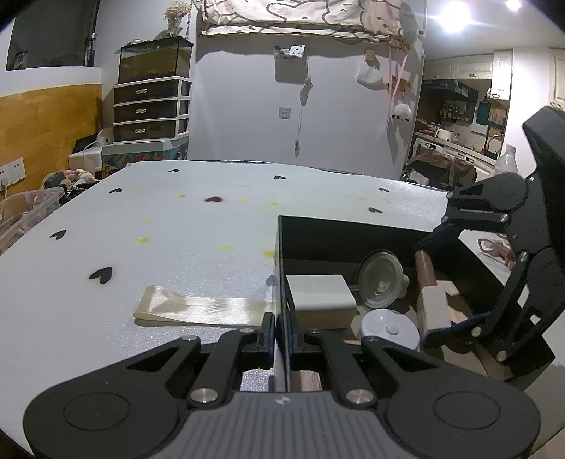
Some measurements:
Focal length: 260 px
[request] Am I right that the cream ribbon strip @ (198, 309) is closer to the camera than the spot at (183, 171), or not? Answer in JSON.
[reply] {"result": true}
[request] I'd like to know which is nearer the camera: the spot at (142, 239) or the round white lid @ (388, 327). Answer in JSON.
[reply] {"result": "round white lid @ (388, 327)"}
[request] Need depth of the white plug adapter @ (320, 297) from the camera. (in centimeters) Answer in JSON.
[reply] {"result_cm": 20.1}
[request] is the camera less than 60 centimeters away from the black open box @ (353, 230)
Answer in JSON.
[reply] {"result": true}
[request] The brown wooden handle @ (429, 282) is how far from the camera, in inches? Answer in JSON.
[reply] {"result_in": 8.0}
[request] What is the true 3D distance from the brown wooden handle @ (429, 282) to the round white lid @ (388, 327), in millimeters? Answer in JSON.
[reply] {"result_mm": 54}
